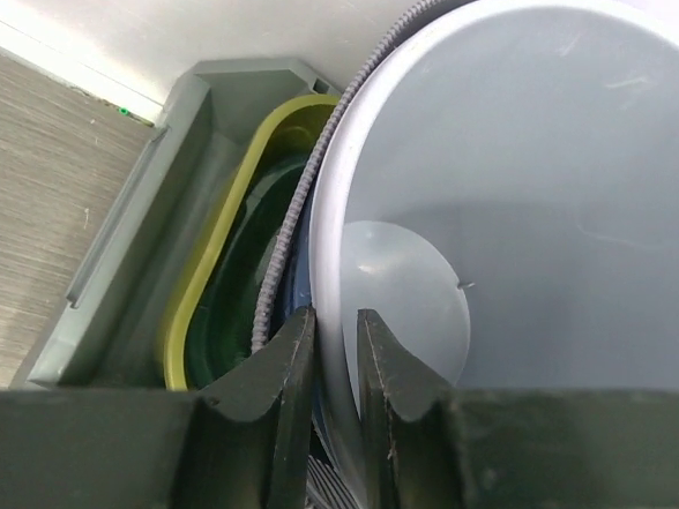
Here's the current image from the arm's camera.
sensor-to-large container near (535, 211) distance (m): 0.262
closer to camera (the spot at (580, 247) vs the yellow-green tub near (217, 270)): spot at (580, 247)
camera-nearest of the spot at (398, 204) and the spot at (144, 317): spot at (398, 204)
distance from camera to the spot at (347, 64) (m): 0.353
measured distance the large container near (535, 211) to the yellow-green tub near (217, 270) (m): 0.209
the spot at (222, 221) camera distance (m): 0.302
the spot at (232, 59) depth (from camera) (m): 0.381
sensor-to-spot at (74, 382) distance (m): 0.355
